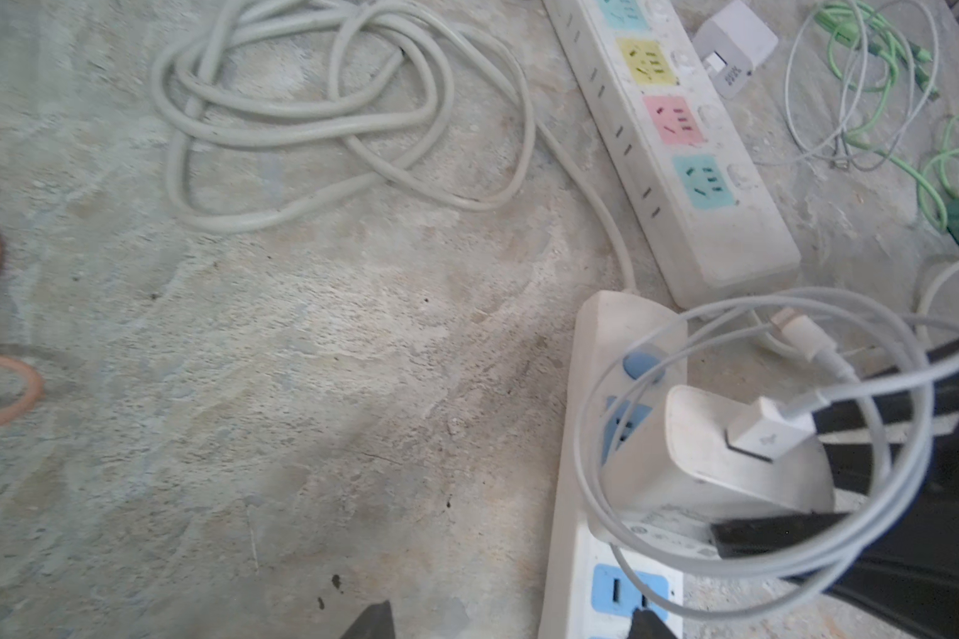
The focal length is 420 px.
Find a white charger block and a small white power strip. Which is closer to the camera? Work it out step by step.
White charger block: pixel (734, 41), depth ~ 30.9 cm
Small white power strip: pixel (722, 243), depth ~ 23.7 cm
Compare the depths: 23.7 < 30.9
Closer: small white power strip
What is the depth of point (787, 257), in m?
0.250
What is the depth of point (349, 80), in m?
0.236
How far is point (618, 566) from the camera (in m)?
0.169
